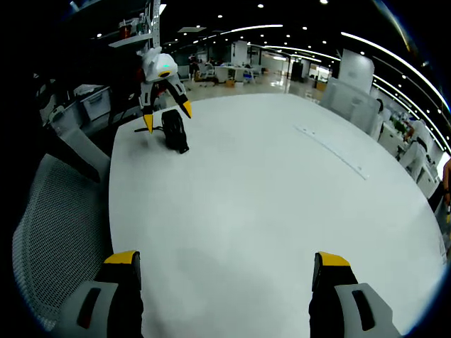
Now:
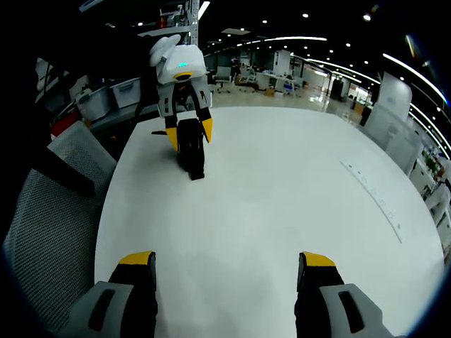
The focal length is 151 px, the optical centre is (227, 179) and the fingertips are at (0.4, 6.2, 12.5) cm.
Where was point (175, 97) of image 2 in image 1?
[153, 92]
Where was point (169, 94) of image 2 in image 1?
[149, 90]
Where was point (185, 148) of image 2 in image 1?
[171, 132]
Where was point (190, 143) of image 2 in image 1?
[174, 124]
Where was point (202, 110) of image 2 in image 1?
[181, 96]
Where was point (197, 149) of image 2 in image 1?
[179, 132]
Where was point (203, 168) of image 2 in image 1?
[187, 143]
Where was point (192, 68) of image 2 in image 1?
[171, 67]
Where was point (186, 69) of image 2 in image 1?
[168, 68]
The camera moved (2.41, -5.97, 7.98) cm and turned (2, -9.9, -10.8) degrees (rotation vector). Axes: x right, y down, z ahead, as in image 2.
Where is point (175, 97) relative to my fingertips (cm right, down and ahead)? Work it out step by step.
In image 1: (153, 92)
Lens distortion: too large to triangulate
Estimated depth: about 23.8 cm
Right of the camera: about -9.8 cm
Down from the camera: about -15.3 cm
Offset = (right, down, depth) - fingertips = (-9.8, -15.3, 23.8) - (0.4, 6.2, 12.5) = (-10.2, -21.5, 11.3) cm
Between the fingers? no
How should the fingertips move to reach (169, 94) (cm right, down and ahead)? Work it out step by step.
In image 1: (149, 90)
Lens distortion: too large to triangulate
Estimated depth: about 22.2 cm
Right of the camera: about -10.3 cm
Down from the camera: about -15.1 cm
Offset = (right, down, depth) - fingertips = (-10.3, -15.1, 22.2) - (0.4, 6.2, 12.5) = (-10.7, -21.3, 9.7) cm
Between the fingers? no
